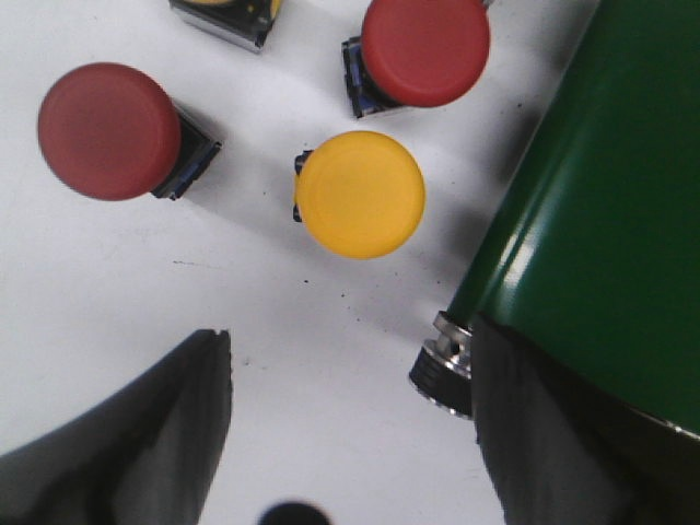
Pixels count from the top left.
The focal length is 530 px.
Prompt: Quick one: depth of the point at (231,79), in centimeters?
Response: 22.2

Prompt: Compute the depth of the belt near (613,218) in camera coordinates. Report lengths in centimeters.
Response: 17.0

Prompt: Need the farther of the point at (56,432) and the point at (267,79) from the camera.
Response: point at (267,79)

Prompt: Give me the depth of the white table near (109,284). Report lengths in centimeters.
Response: 22.7

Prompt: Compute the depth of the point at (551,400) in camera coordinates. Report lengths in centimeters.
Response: 8.9

